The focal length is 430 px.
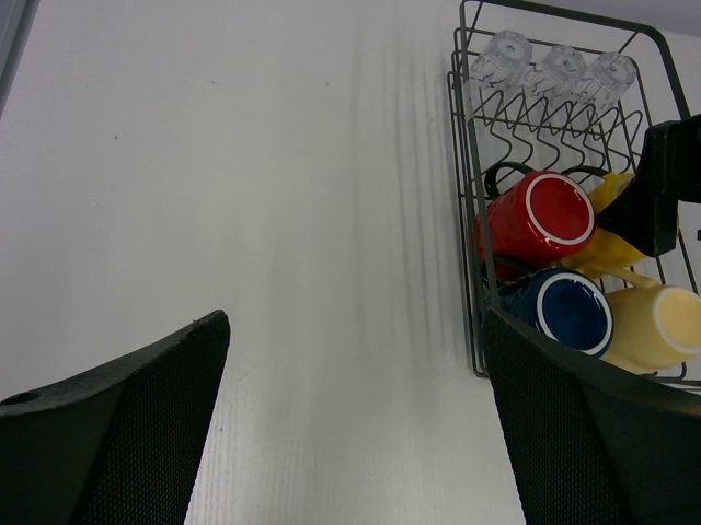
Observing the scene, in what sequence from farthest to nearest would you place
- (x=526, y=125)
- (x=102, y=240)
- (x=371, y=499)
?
1. (x=526, y=125)
2. (x=102, y=240)
3. (x=371, y=499)

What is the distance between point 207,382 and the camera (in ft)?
0.42

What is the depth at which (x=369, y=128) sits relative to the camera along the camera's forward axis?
1.638 feet

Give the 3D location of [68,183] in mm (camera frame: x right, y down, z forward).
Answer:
(-280, -79, 412)

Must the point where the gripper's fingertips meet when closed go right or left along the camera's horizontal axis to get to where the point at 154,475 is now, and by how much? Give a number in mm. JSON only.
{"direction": "left", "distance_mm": 44}

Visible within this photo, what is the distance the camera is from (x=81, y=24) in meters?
0.47

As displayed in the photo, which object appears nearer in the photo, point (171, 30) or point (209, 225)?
point (209, 225)

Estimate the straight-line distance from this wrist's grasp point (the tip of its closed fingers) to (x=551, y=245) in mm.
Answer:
278

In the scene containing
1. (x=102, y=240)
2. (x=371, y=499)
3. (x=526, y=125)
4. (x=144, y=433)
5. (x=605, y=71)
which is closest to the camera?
(x=144, y=433)

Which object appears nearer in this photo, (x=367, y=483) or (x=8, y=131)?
(x=367, y=483)

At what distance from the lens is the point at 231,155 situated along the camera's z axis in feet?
1.49

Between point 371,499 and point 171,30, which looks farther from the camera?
point 171,30

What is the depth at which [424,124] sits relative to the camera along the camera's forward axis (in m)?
0.52

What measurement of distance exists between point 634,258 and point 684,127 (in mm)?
147

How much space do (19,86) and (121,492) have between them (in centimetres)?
51.3

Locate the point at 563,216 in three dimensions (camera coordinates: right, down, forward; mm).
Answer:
(184, -43, 380)

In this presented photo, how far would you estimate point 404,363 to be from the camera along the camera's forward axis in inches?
16.53

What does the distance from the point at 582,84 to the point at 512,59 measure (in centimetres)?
9.6

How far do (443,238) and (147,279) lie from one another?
0.30m

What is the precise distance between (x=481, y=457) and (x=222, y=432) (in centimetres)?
24.0

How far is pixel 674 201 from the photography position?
0.32 metres

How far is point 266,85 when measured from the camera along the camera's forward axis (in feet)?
1.61

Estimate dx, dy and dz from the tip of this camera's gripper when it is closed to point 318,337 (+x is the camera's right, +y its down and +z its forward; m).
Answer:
(-0.035, 0.051, 0.263)

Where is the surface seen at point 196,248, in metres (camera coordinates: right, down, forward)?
(-0.155, -0.015, 0.416)

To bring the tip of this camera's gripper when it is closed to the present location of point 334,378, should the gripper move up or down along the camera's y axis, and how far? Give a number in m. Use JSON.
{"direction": "down", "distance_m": 0.089}

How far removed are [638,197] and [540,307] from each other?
11.7 centimetres

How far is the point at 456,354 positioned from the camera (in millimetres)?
433
